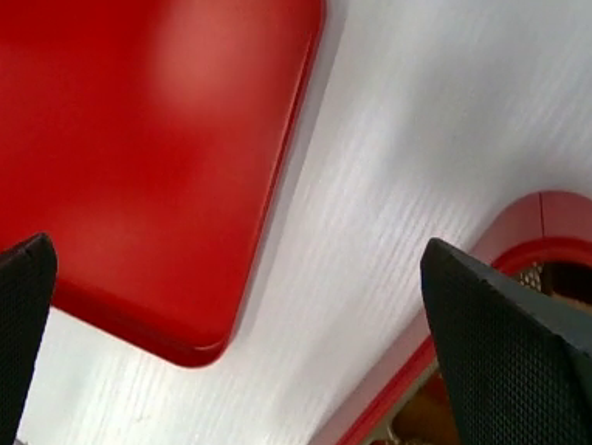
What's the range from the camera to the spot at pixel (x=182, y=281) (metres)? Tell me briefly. About 0.278 m.
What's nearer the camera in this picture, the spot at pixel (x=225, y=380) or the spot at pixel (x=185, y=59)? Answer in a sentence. The spot at pixel (x=185, y=59) is closer to the camera.
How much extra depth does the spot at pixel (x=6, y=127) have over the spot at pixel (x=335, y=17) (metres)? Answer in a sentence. My estimate is 0.068 m.
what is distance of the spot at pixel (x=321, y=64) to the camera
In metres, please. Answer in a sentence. I'd estimate 0.228 m.
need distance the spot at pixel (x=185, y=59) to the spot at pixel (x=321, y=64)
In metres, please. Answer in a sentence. The distance is about 0.059 m.
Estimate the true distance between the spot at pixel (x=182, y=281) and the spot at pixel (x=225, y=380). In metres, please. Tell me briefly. Approximately 0.052 m.
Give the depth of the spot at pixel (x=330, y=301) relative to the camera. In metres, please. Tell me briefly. Somewhere near 0.257 m.
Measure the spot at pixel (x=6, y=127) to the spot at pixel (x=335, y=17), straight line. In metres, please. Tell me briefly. approx 0.175 m
